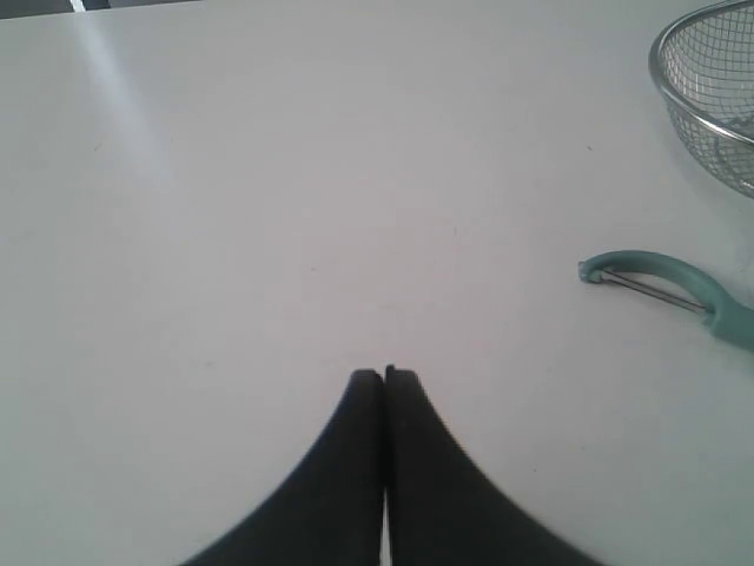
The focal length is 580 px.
Q1. fingertips to the basket at (x=702, y=53), forward component along the gripper's pointing direction only? Use a full sentence.
A1. The gripper's remaining advance to be level with the basket at (x=702, y=53) is 31.5 centimetres.

Q2. Need to align with the basket at (x=702, y=53): what's my horizontal and vertical correction? Use a full sentence.
A2. To face the basket at (x=702, y=53) head-on, the hand should translate 21.8 centimetres to the right and 6.2 centimetres up.

Q3. Tell me whether the peeler at (x=726, y=317) sits left of the fingers. Reply YES or NO.
A3. NO.

Q4. How far does the arm still need to advance before the fingertips are even with the peeler at (x=726, y=317)? Use a full sentence.
A4. The forward distance from the fingertips along the approach axis to the peeler at (x=726, y=317) is 15.2 centimetres.

